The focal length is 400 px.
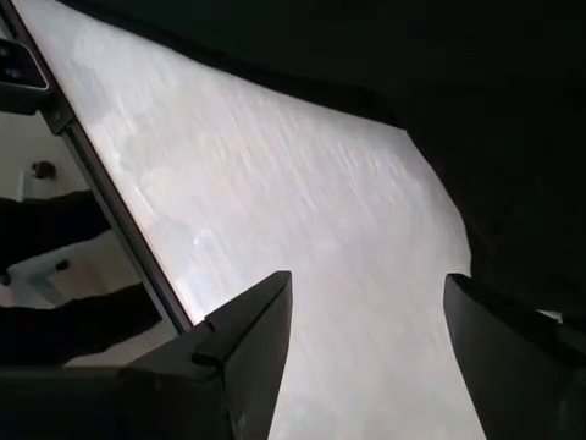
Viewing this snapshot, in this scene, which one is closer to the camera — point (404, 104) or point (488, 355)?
point (488, 355)

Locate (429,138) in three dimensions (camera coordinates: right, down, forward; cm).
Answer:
(7.8, -4.7, 22.2)

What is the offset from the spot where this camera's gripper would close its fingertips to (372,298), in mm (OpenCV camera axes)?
(29, 31, 140)

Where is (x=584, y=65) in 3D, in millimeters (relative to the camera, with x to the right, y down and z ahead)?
(149, -79, 189)

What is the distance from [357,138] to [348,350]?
5.34 inches

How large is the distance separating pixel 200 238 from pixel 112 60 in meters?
0.151

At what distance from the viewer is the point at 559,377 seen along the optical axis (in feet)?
0.188

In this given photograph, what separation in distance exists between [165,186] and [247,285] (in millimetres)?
96

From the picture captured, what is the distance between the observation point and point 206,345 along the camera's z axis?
67 mm

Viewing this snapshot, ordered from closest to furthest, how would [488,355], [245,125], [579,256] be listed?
1. [488,355]
2. [579,256]
3. [245,125]

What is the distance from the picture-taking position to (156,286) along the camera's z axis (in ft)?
1.045

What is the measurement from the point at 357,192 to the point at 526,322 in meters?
0.178

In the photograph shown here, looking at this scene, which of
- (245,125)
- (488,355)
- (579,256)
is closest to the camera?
(488,355)

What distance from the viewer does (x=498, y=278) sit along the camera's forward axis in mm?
215

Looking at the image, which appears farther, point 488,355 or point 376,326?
point 376,326

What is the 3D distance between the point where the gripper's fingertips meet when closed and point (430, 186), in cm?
13.8

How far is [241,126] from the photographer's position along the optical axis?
274mm

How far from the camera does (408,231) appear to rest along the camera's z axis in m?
0.234

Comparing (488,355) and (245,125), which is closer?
(488,355)

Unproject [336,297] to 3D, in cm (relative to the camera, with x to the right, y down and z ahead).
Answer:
(2.9, 5.0, 25.8)

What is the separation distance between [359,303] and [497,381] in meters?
0.178

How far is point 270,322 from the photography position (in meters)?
0.082

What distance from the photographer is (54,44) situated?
33.4 cm

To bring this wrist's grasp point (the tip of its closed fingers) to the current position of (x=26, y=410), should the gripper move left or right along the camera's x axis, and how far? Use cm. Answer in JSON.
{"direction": "left", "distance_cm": 4.5}

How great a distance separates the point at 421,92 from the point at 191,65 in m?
0.162

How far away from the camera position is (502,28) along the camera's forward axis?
202 millimetres

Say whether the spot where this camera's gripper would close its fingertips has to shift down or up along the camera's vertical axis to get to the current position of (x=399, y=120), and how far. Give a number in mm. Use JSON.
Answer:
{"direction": "up", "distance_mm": 77}
